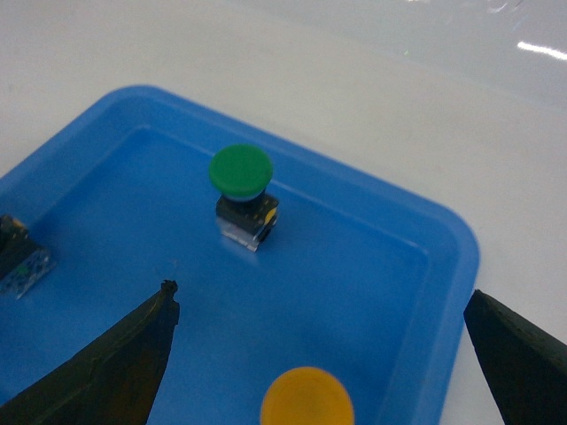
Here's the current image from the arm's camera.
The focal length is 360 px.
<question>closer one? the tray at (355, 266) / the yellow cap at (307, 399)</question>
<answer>The yellow cap is in front.</answer>
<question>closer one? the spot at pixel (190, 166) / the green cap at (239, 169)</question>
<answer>The green cap at (239, 169) is in front.</answer>
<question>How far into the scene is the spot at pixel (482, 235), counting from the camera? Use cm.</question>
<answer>Depth: 28.4 centimetres.</answer>
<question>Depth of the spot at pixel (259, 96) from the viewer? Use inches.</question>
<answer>Close to 14.5 inches.</answer>
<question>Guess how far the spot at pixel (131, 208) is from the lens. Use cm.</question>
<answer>The spot at pixel (131, 208) sits about 28.7 centimetres away.</answer>
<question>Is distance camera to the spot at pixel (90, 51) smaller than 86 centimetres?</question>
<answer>Yes</answer>
